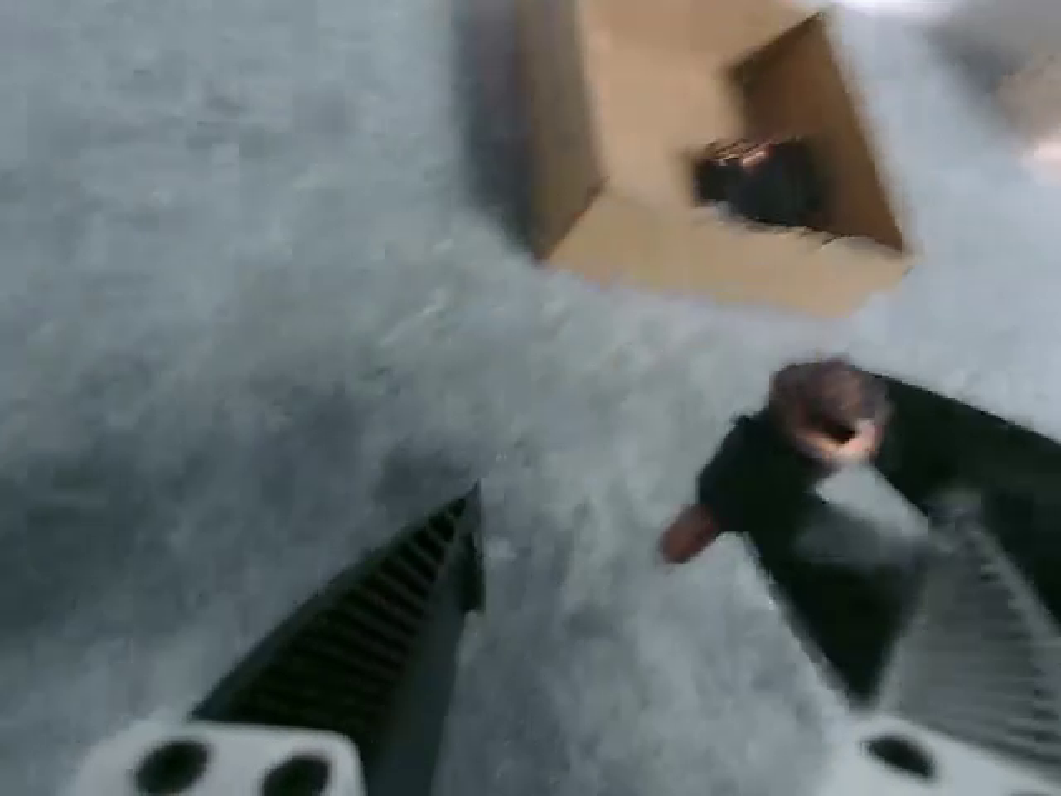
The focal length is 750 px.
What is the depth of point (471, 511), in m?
0.127
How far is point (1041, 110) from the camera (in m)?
0.421
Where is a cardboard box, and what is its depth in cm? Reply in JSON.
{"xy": [635, 83], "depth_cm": 30.7}
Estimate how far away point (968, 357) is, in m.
0.317
